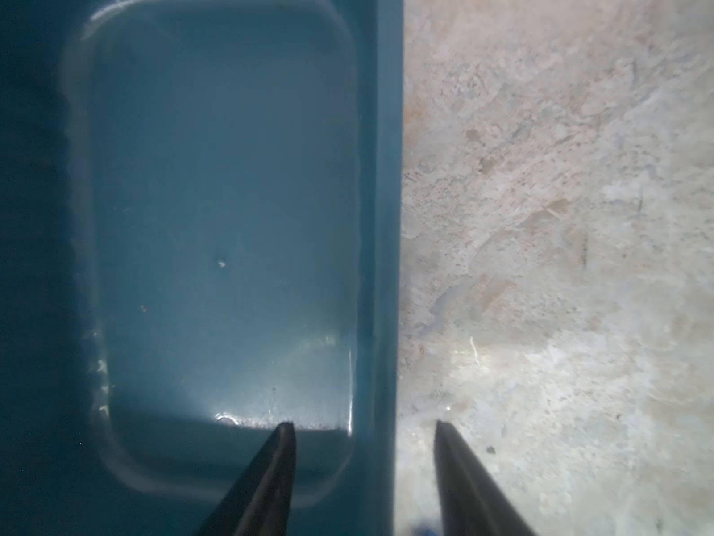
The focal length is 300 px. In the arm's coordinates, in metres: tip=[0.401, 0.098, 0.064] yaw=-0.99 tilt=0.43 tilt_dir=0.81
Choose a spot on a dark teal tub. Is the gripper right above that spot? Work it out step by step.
Dark teal tub: pixel (180, 138)
Where the gripper would land: (371, 379)
Gap right in the picture ≈ -0.088 m
Gap up in the picture ≈ 0.104 m
Picture right, in the arm's axes = (cos(yaw), sin(yaw)) = (cos(-0.99), sin(-0.99)) = (0.549, -0.836)
Picture up, in the arm's axes = (-sin(yaw), cos(yaw)) = (0.836, 0.549)
Move = gap right × picture right + gap up × picture up = -0.088 × (0.549, -0.836) + 0.104 × (0.836, 0.549) = (0.039, 0.131) m
New position = tip + move = (0.401, 0.098) + (0.039, 0.131) = (0.440, 0.229) m
Length of the move = √(0.039² + 0.131²) = 0.137 m
Lined up (within 0.02 m)? 0.137 ≥ 0.02, so no
